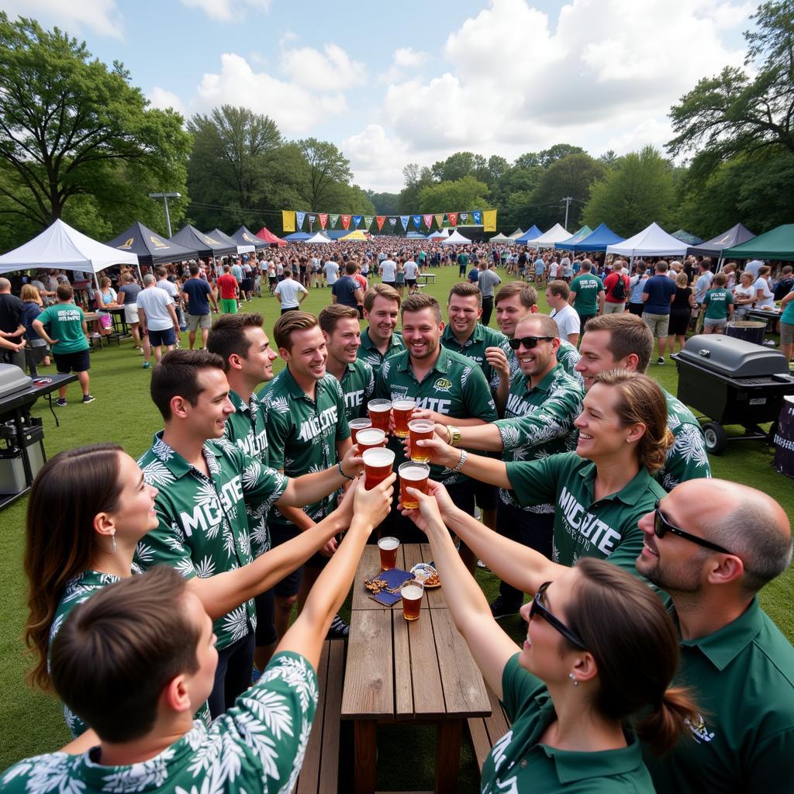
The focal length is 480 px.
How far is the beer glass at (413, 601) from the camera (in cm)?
271.1
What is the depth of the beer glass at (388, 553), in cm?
318.6
